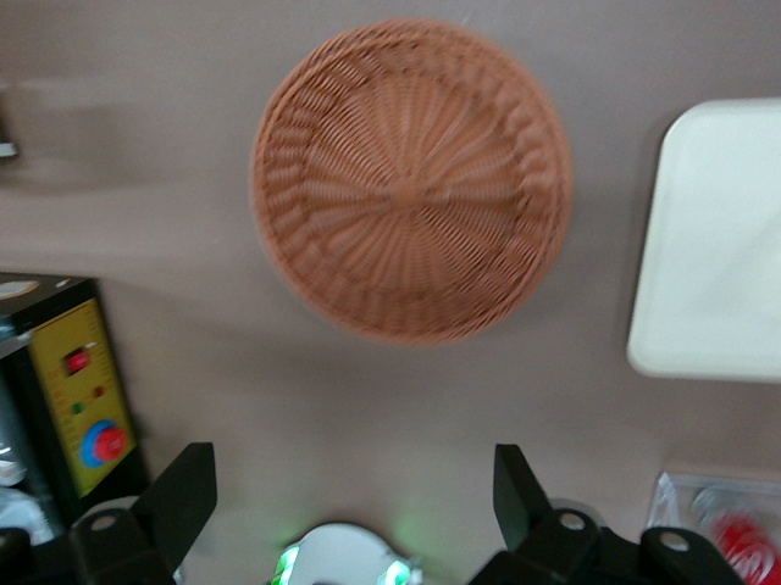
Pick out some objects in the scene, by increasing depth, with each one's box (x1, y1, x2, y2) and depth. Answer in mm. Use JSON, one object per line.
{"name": "brown wicker basket", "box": [253, 20, 572, 344], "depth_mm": 464}
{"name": "white plastic tray", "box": [627, 99, 781, 380], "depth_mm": 471}
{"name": "red soda bottle", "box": [692, 488, 781, 585], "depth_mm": 497}
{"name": "clear plastic container", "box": [648, 473, 781, 585], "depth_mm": 512}
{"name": "black and yellow box", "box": [0, 273, 149, 526], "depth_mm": 539}

